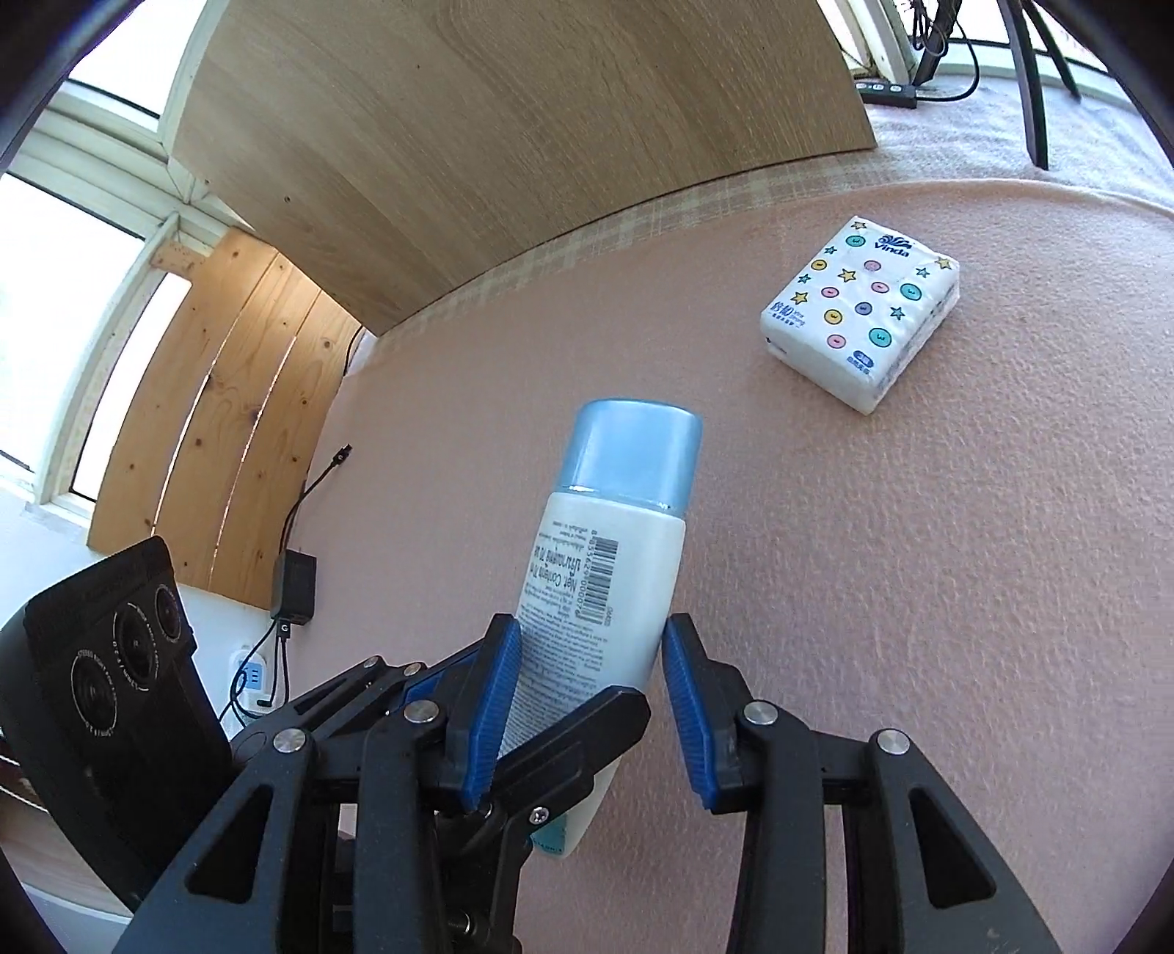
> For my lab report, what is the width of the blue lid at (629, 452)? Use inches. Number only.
1.4
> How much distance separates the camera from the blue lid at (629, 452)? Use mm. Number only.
116
